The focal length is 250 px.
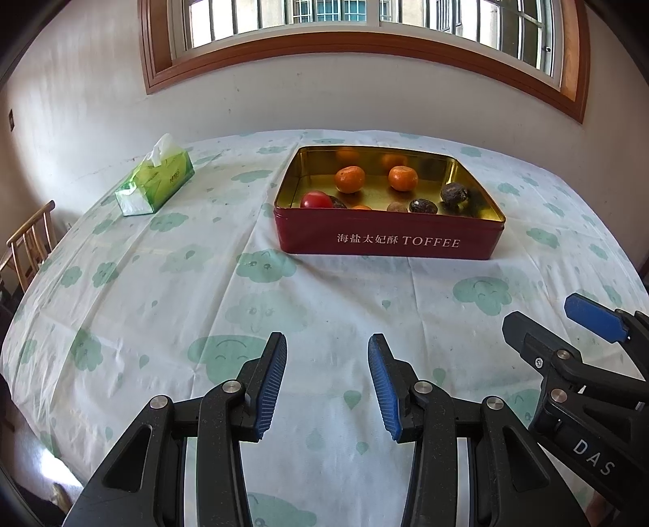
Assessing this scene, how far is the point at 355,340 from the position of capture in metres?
0.181

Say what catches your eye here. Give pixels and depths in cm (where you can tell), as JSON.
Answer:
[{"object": "green tissue box", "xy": [155, 182], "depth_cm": 30.9}, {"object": "red tomato", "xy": [316, 200], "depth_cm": 23.1}, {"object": "red toffee tin", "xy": [389, 241], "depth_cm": 22.8}, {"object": "wooden chair", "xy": [30, 239]}]

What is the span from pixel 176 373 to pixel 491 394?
0.242 metres

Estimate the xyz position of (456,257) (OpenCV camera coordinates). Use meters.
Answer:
(0.135, -0.018, 0.235)

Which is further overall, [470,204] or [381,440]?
[470,204]

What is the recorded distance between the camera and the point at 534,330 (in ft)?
0.285

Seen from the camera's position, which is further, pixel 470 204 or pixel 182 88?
pixel 182 88

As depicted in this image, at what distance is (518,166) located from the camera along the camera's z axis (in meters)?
0.463

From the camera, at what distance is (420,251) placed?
0.234m

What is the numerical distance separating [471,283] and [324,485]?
21.1 centimetres

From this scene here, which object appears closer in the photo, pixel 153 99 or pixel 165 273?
pixel 165 273

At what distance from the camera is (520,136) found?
529mm

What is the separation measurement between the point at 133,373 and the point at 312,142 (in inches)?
20.33

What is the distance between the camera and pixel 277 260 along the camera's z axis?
240mm

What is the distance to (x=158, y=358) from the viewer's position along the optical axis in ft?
0.544

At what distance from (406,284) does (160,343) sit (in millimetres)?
225

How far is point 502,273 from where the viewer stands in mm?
222

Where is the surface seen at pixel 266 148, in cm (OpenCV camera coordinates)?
(-12.8, -26.9, 47.3)
